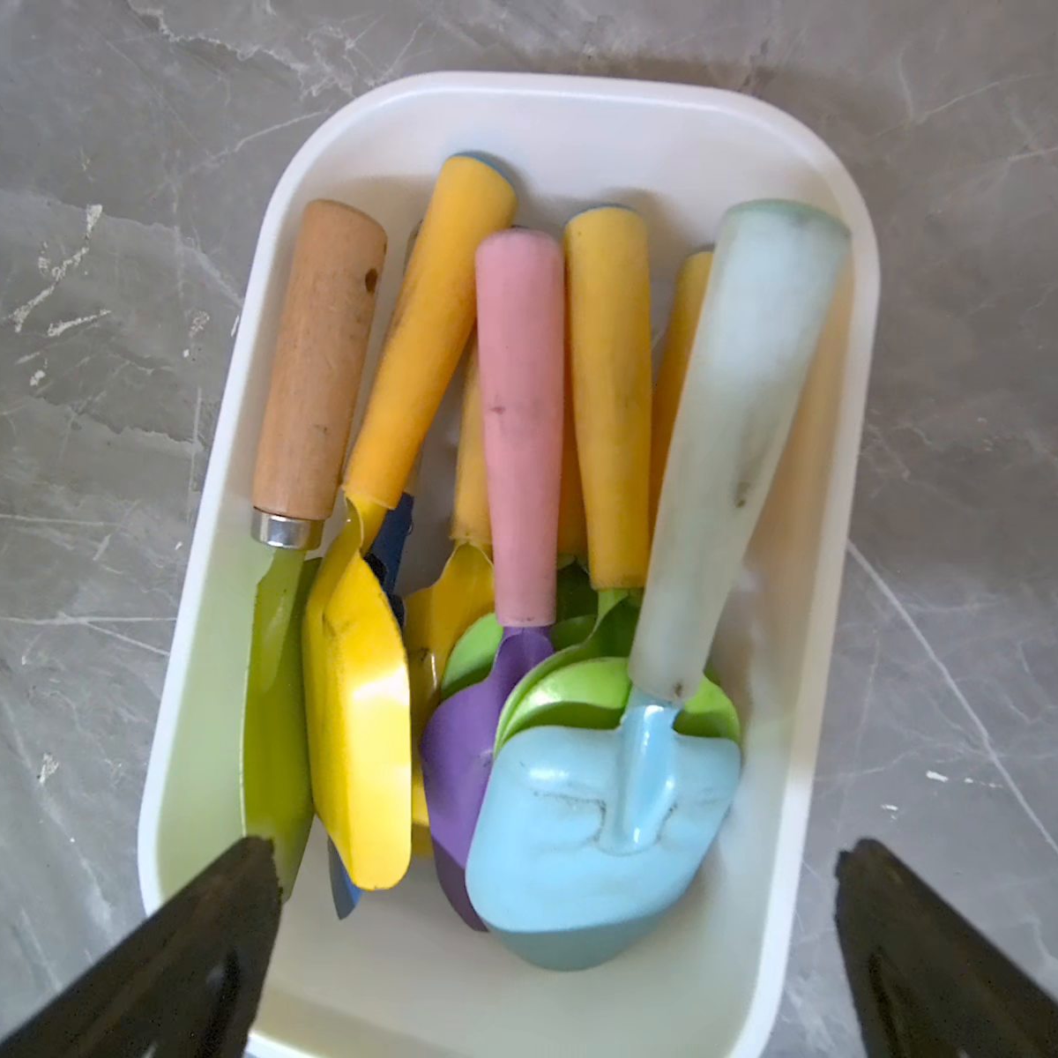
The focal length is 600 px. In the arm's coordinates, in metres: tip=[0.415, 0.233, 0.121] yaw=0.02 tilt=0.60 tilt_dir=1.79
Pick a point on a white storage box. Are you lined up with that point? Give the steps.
White storage box: at (391, 982)
Spot straight below the gripper: (579, 774)
Error right in the image ≈ -0.058 m
Error up in the image ≈ -0.066 m
Image right, in the arm's axes = (cos(yaw), sin(yaw)) = (cos(0.02), sin(0.02)) = (1.000, 0.020)
Image up, in the arm's axes = (-sin(yaw), cos(yaw)) = (-0.020, 1.000)
Move = error right × image right + error up × image up = -0.058 × (1.000, 0.020) + (-0.066) × (-0.020, 1.000) = (-0.057, -0.067) m
New position = tip + move = (0.415, 0.233) + (-0.057, -0.067) = (0.358, 0.166) m
Distance to move = √((-0.057)² + (-0.067)²) = 0.088 m
Lined up (within 0.02 m)? 0.088 ≥ 0.02, so no
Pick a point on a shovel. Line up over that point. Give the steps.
Shovel: at (521, 266)
Spot straight below the gripper: (579, 774)
Error right in the image ≈ -0.015 m
Error up in the image ≈ 0.126 m
Image right, in the arm's axes = (cos(yaw), sin(yaw)) = (cos(0.02), sin(0.02)) = (1.000, 0.020)
Image up, in the arm's axes = (-sin(yaw), cos(yaw)) = (-0.020, 1.000)
Move = error right × image right + error up × image up = -0.015 × (1.000, 0.020) + 0.126 × (-0.020, 1.000) = (-0.018, 0.126) m
New position = tip + move = (0.415, 0.233) + (-0.018, 0.126) = (0.397, 0.359) m
Distance to move = √((-0.018)² + 0.126²) = 0.127 m
Lined up already (within 0.02 m)? 0.127 ≥ 0.02, so no
